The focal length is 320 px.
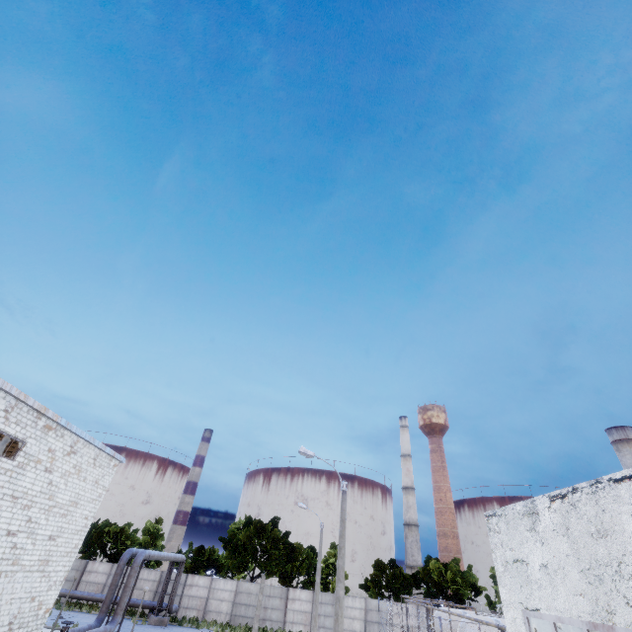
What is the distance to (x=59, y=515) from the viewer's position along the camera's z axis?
21141mm

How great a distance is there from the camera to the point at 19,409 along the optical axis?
1741 centimetres

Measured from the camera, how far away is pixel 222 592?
116 ft

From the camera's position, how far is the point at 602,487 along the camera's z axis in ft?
25.5

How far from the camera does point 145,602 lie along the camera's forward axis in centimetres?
3225

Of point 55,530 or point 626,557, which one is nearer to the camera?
point 626,557

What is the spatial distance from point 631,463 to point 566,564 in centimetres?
9951

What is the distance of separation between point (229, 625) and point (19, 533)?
2615cm

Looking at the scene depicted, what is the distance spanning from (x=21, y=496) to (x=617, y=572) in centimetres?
2653

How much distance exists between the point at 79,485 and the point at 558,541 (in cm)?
2810

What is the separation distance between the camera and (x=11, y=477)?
17.4 metres

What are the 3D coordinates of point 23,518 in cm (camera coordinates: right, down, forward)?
(-1705, 1182, 1841)

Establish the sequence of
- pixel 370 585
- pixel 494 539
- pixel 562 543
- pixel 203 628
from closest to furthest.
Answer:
pixel 562 543 → pixel 494 539 → pixel 203 628 → pixel 370 585

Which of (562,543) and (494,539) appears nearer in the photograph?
(562,543)

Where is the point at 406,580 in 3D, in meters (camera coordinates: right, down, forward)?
(10.87, 31.79, 38.03)

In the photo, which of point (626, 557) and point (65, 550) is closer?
point (626, 557)

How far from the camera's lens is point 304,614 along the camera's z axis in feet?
113

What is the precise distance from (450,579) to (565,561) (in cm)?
4043

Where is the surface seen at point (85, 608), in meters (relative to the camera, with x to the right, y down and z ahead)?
(-22.87, 29.04, 31.34)

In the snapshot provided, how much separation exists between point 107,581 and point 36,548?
22809 millimetres

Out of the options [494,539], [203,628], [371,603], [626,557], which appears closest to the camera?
[626,557]

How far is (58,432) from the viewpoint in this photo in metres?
20.3

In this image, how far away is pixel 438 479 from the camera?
241ft
